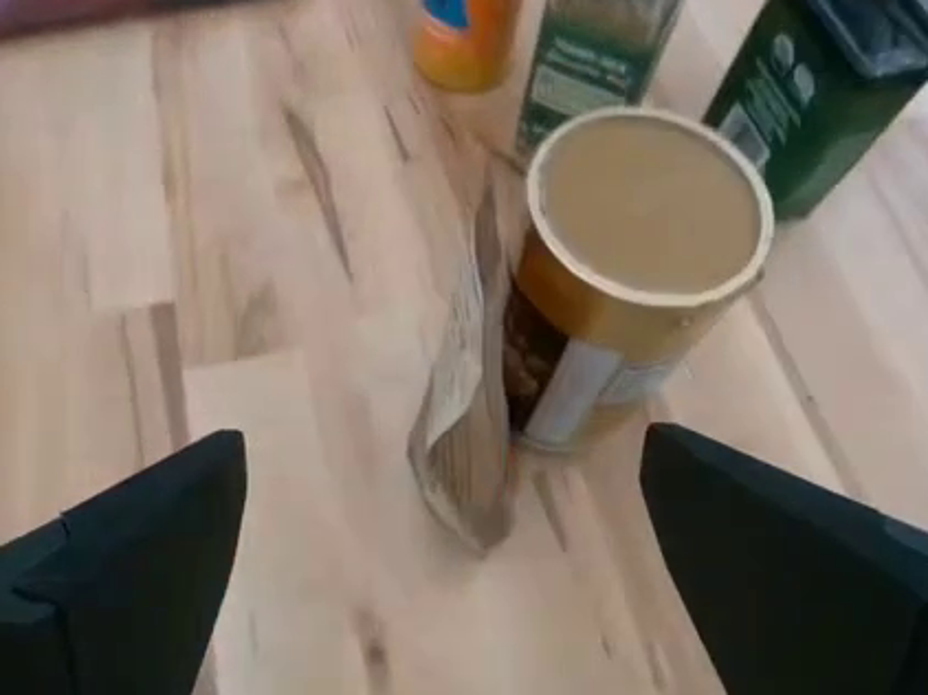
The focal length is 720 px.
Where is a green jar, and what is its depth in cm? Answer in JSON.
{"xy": [610, 38], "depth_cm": 24.4}
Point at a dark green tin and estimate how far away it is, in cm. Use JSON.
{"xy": [819, 71], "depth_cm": 24.2}
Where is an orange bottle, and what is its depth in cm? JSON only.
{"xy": [467, 5], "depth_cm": 28.7}
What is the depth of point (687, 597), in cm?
9.4
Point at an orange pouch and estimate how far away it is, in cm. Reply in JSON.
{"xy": [462, 412], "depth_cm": 17.2}
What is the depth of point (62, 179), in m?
0.306
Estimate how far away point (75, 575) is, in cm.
6.3
